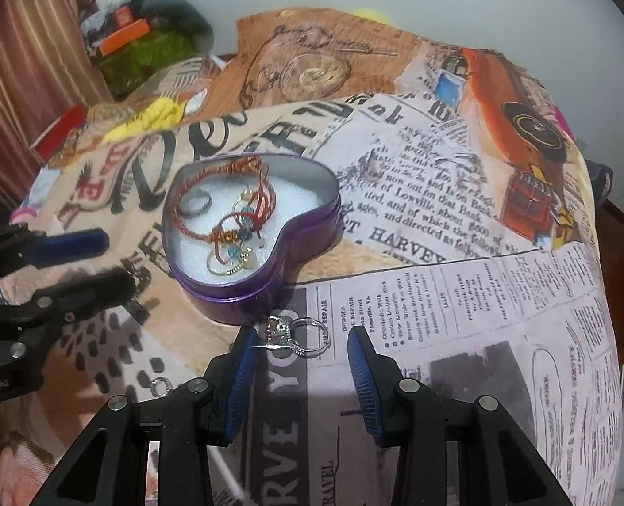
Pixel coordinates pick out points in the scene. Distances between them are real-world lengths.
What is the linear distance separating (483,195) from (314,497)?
21.5 centimetres

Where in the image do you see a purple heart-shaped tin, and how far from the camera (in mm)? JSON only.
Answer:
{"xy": [308, 236], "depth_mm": 139}

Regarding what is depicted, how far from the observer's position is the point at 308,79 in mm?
419

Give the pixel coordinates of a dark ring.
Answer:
(195,205)

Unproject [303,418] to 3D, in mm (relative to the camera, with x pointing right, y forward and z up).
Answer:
(-3, 102, -71)

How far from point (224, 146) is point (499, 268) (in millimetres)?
257

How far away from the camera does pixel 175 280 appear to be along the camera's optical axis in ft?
0.468

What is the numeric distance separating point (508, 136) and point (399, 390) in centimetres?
48.0

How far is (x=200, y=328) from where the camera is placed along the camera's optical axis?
0.127m

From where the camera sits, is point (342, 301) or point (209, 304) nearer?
point (209, 304)

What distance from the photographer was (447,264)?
147 mm

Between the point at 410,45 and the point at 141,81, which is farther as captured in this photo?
the point at 141,81

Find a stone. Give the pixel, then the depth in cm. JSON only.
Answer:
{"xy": [278, 331], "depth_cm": 13.0}

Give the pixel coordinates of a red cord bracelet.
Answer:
(220, 196)

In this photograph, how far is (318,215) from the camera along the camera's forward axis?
0.136 metres

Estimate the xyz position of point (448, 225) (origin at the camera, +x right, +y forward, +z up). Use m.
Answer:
(0.090, 0.164, 0.019)

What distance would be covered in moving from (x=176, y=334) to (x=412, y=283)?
0.419 feet

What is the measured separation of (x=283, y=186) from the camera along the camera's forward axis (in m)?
0.163

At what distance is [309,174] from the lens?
0.524 feet

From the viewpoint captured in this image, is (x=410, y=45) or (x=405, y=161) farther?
(x=410, y=45)

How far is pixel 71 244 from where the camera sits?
0.364ft
